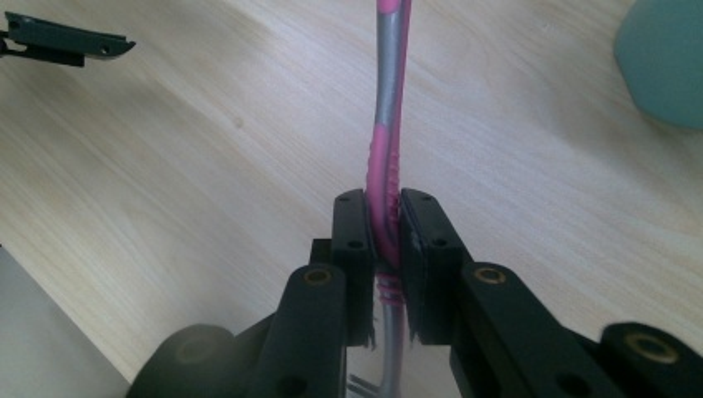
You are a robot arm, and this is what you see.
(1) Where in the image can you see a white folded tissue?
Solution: no white folded tissue in this image
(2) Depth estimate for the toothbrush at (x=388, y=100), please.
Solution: about 3.5 in
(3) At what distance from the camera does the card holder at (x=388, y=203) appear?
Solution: not in view
